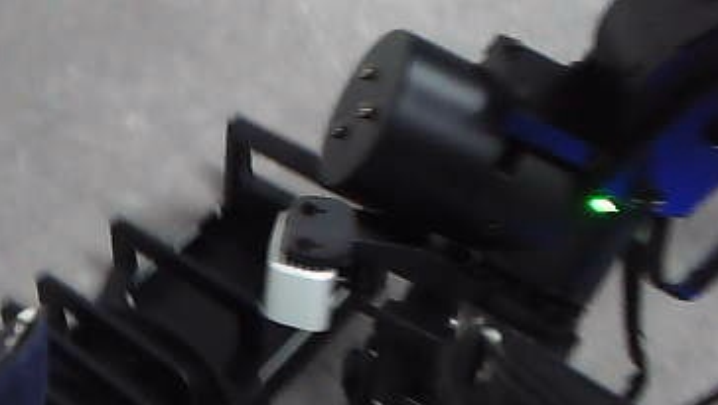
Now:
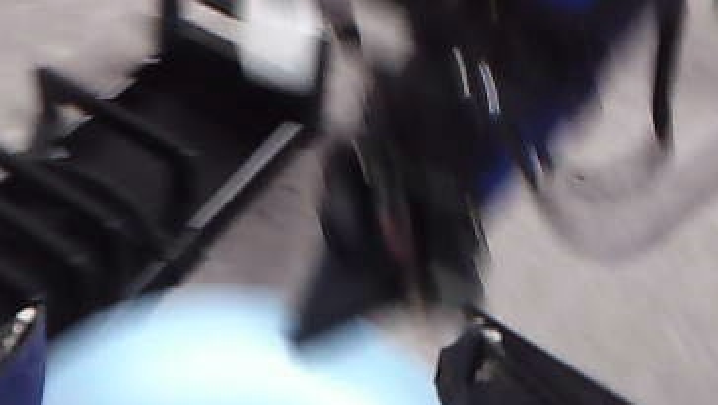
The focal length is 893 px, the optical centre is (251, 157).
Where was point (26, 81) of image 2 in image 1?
[98, 229]
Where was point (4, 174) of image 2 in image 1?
[78, 320]
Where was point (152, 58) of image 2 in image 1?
[219, 209]
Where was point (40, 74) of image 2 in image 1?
[117, 225]
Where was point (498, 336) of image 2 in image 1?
on the gripper
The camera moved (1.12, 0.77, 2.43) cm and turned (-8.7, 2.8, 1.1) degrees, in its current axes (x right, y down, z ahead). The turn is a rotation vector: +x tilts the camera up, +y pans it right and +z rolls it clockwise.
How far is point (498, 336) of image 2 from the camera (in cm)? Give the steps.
Same point in image 1: it moves with the camera, so can't triangulate
Depth ≈ 11.8 cm
